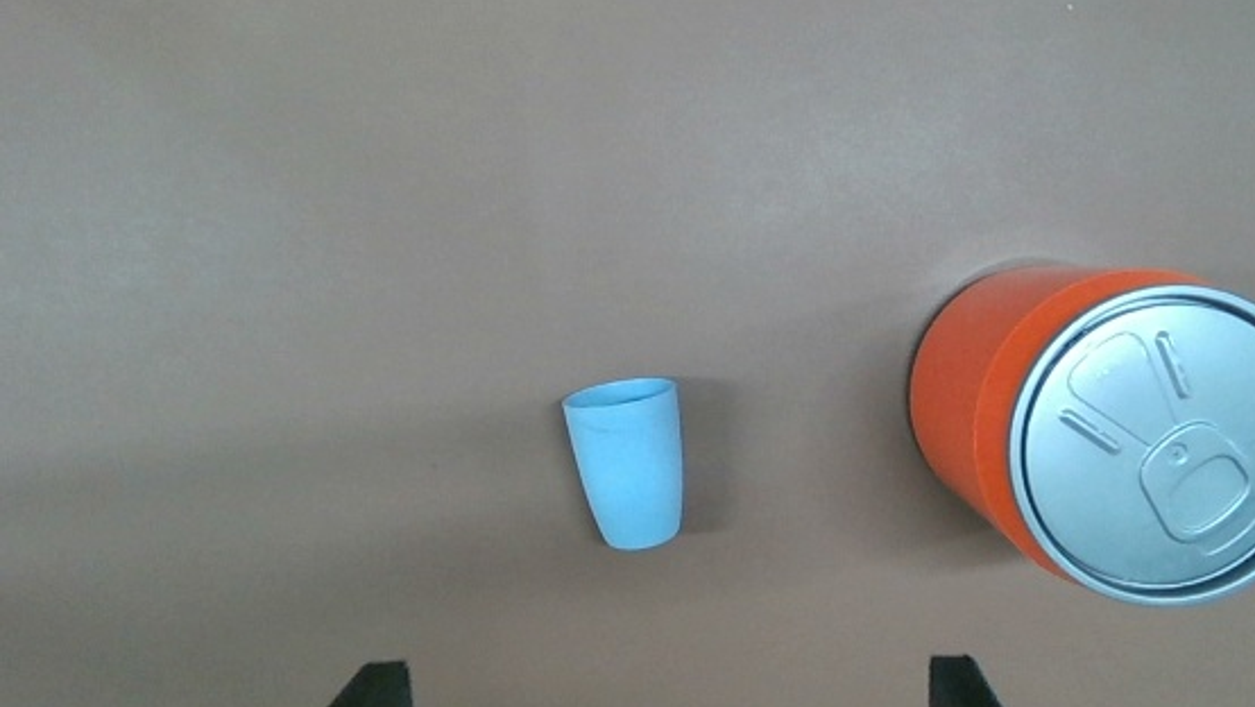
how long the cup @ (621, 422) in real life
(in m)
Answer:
0.120 m
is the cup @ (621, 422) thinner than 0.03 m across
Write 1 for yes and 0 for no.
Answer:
0
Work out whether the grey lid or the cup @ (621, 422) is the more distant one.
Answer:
the cup
